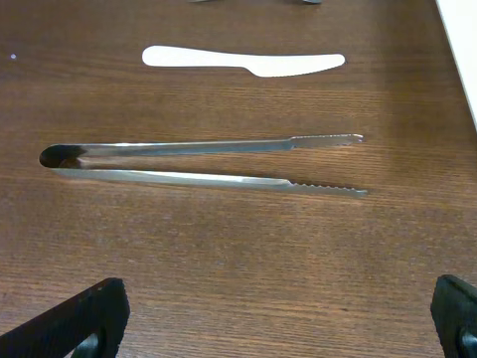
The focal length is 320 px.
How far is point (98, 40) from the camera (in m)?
0.306
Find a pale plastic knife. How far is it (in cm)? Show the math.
Position in the image: (160, 56)
Endpoints: (142, 58), (335, 67)
Size in pixels = √((335 - 142)² + (67 - 58)²) = 193 px
Real size ≈ 17.2 cm
Depth = focal length · real size / size in pixels = 320 · 17.2 / 193 = 28.5 cm
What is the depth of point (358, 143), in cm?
22.5
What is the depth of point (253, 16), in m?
0.297
